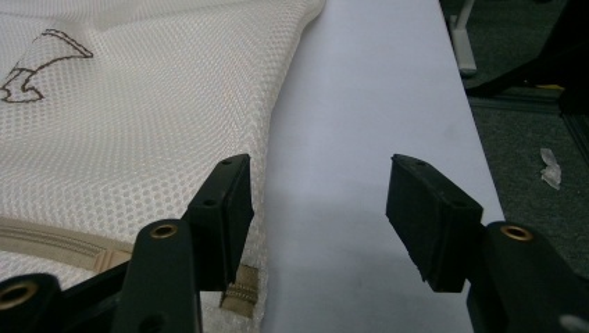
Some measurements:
Q: Could you check if the spot at pixel (457, 70) is closer to the camera than 30 centimeters? True or false?
A: True.
Q: I need the actual distance from the spot at pixel (200, 28) to the spot at pixel (457, 70), not the on-screen one.
A: 19.4 centimeters.
Q: If you measured from the camera, would the spot at pixel (375, 40) or the spot at pixel (65, 194) be closer?
A: The spot at pixel (65, 194).
Q: please estimate depth for the spot at pixel (50, 100)
A: 21.3 centimeters.
